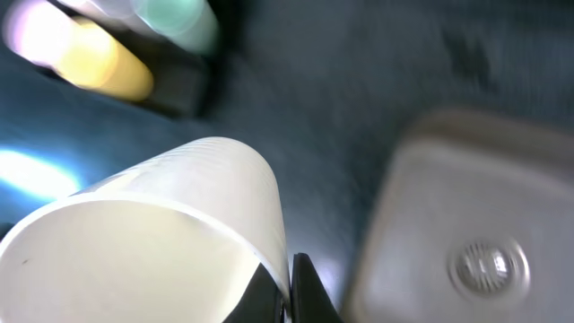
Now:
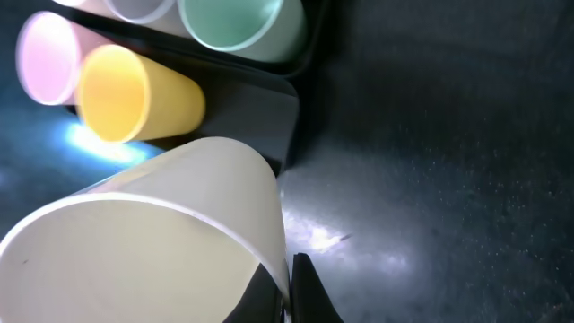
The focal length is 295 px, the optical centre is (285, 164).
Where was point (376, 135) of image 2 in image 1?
[254, 99]
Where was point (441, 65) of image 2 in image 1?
[288, 60]
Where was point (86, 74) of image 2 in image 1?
[72, 47]
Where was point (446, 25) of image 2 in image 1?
[290, 40]
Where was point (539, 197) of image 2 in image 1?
[337, 131]
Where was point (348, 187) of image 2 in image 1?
[237, 131]
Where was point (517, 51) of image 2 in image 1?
[323, 54]
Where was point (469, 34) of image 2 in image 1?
[301, 45]
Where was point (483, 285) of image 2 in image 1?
[312, 187]
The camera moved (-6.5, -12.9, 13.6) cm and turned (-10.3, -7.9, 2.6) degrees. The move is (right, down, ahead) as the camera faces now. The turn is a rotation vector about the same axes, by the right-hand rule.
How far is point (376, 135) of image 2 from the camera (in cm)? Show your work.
Match in image 1: (254, 99)
Lens distortion: small
Corrected for the turn = (254, 99) rotated by (10.3, 7.9, -2.6) degrees = (290, 42)
Shift in y = 42 - 135 = -93 px
Pixels from centre = 42 - 164 = -122 px
Depth = (focal length * move down - pixels from centre * move ahead) / shift = (295 * (-12.9) - (-122) * 13.6) / (-93) = (-3805.5 - (-1659.2)) / (-93) = -2146.3 / (-93) = 23.1 cm
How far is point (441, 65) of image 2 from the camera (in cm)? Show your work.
Match in image 1: (288, 60)
Lens distortion: small
Corrected for the turn = (288, 60) rotated by (10.3, 7.9, -2.6) degrees = (325, -7)
Shift in x = 325 - 441 = -116 px
Pixels from centre = 325 - 285 = 40 px
Depth = (focal length * move right - pixels from centre * move ahead) / shift = (295 * (-6.5) - 40 * 13.6) / (-116) = (-1917.5 - 544) / (-116) = -2461.5 / (-116) = 21.2 cm
